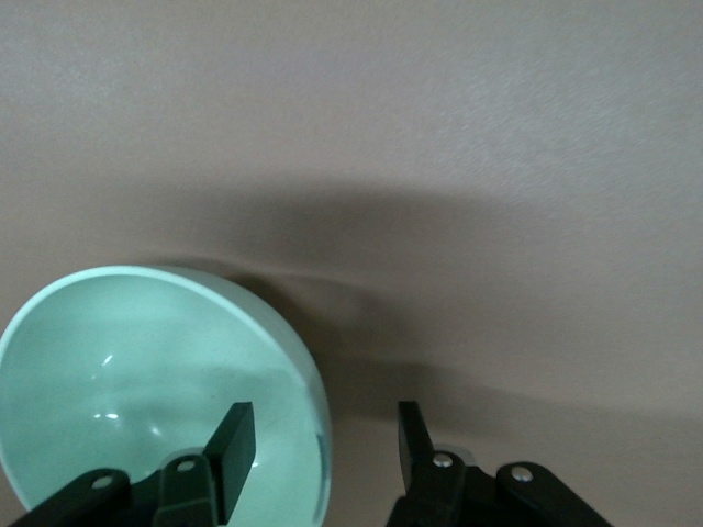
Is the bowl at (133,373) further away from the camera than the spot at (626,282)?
yep
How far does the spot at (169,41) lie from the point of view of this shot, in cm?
The estimated depth of the spot at (169,41) from the camera is 17.3 centimeters.
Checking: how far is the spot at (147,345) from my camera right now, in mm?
The distance between the lens and the spot at (147,345) is 196 millimeters.
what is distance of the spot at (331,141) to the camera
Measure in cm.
Along the camera's viewing axis, the spot at (331,141) is 16.9 centimeters out.
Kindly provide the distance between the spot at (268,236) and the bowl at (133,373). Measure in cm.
Going straight from the spot at (268,236) to the bowl at (133,373) covers 9.4 centimeters.
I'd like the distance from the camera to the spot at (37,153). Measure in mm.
Seen from the camera, the spot at (37,153) lies at a depth of 194 millimeters.
